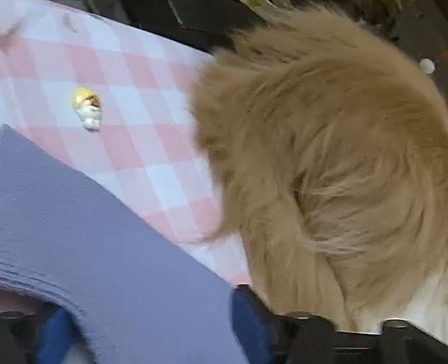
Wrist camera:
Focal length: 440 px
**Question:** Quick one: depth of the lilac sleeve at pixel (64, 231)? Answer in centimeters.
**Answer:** 15 centimeters

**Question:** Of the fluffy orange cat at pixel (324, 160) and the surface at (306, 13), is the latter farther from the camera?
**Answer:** yes

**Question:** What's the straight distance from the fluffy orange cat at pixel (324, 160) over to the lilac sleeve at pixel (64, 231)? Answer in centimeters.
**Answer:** 19 centimeters

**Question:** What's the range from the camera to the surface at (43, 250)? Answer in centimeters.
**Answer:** 14 centimeters

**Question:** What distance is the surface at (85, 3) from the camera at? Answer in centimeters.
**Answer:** 36 centimeters

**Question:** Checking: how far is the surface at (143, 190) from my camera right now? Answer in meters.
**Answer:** 0.22 meters

